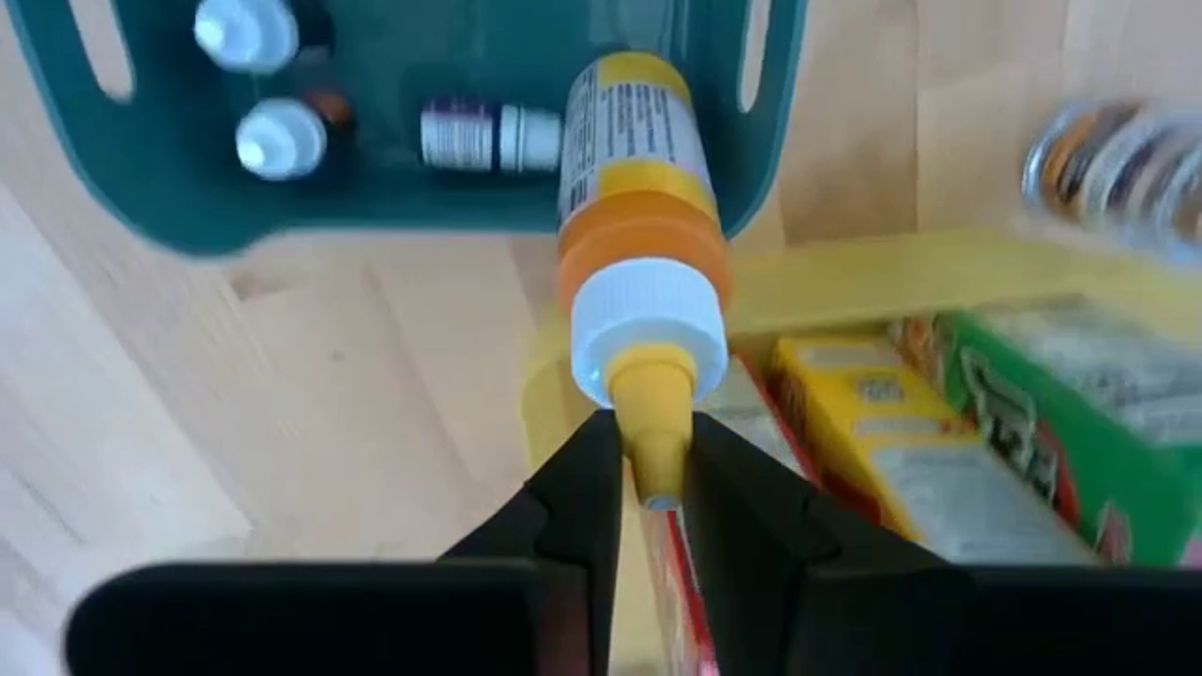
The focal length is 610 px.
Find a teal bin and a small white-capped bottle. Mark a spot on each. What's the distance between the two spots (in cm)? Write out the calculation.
Teal bin: at (502, 49), depth ≈ 17.7 cm
Small white-capped bottle: at (481, 138), depth ≈ 17.2 cm
Offset in the image plane ≈ 2.8 cm
Depth offset = 17.7 − 17.2 = 0.5 cm
Straight-line distance = √(offset in the image plane² + depth offset²) = √(2.8² + 0.5²) = 2.8 cm
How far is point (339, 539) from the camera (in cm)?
26.3
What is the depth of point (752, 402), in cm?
19.8
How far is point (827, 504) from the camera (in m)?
0.071
